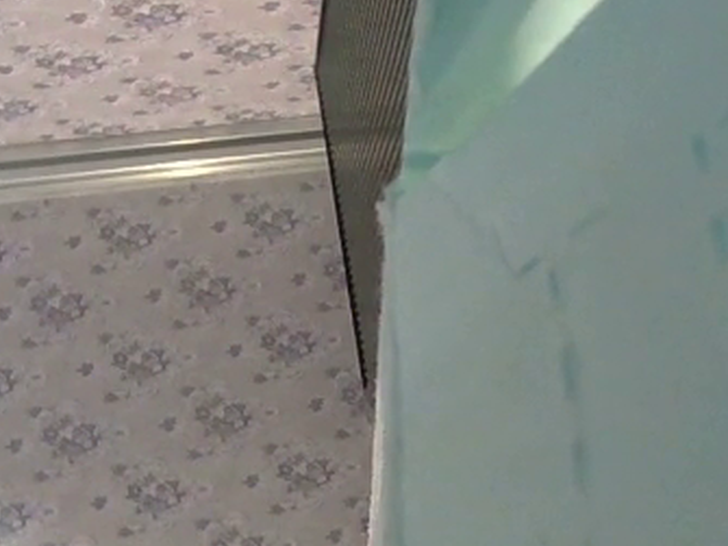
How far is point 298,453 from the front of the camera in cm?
73.9

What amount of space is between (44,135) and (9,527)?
33.3 centimetres

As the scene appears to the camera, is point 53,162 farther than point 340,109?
Yes

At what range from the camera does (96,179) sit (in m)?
0.777

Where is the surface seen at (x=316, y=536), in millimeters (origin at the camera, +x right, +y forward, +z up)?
(-42, 721, -229)

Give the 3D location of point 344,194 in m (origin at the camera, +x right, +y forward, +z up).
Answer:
(-0.010, 0.435, 0.039)

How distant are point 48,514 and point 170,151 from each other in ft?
1.095

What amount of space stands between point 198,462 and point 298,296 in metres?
0.172

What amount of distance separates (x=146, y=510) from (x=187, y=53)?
0.374 meters

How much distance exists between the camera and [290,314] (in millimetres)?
772

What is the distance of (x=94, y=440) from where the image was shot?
28.61 inches

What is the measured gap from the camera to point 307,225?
79.7 centimetres

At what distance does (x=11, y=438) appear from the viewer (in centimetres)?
72.1

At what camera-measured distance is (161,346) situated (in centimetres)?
75.4

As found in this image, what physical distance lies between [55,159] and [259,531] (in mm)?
372

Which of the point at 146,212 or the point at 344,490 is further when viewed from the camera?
the point at 146,212

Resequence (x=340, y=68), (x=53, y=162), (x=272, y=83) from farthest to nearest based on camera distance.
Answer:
1. (x=53, y=162)
2. (x=272, y=83)
3. (x=340, y=68)

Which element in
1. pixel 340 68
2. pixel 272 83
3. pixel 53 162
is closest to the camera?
pixel 340 68

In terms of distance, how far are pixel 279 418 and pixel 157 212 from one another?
21.9 cm

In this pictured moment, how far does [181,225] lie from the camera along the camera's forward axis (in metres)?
0.786

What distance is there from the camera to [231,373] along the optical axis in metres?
0.753

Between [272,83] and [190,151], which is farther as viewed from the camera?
[190,151]

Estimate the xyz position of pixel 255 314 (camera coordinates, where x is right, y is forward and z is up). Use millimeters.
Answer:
(-97, 769, -38)
